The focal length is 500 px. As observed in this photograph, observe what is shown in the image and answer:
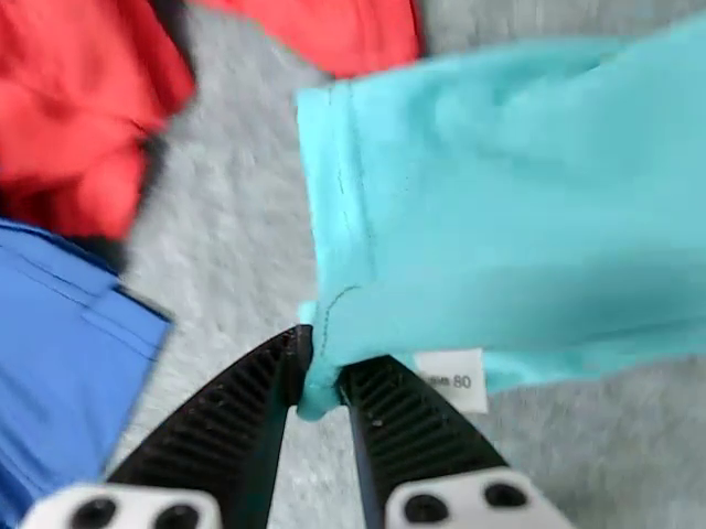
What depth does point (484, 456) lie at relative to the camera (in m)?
0.083

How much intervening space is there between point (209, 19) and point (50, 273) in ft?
0.377

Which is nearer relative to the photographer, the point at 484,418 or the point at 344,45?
the point at 344,45

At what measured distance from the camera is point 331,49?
16.3 centimetres

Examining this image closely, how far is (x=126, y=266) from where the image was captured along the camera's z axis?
199 millimetres

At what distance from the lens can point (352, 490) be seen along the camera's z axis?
22.5 centimetres

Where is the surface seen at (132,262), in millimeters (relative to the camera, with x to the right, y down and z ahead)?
(-82, 2, 198)

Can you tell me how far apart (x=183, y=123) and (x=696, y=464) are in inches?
10.02

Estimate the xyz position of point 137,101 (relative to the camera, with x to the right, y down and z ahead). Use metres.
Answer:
(-0.068, -0.052, 0.168)

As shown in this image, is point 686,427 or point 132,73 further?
point 686,427

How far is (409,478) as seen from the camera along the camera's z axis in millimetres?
81

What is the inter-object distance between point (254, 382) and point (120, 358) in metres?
0.126

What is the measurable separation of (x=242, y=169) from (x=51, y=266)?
0.086m

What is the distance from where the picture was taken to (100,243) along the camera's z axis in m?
0.197

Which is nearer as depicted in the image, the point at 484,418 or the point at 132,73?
the point at 132,73

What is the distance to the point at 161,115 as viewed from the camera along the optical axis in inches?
6.90

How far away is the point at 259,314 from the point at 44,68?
4.51 inches

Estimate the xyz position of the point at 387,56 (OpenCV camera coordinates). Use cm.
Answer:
(1.5, -6.4, 15.9)

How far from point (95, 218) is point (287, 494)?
0.475 ft

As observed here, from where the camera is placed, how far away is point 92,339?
0.674 feet

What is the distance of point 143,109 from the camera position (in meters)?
0.170
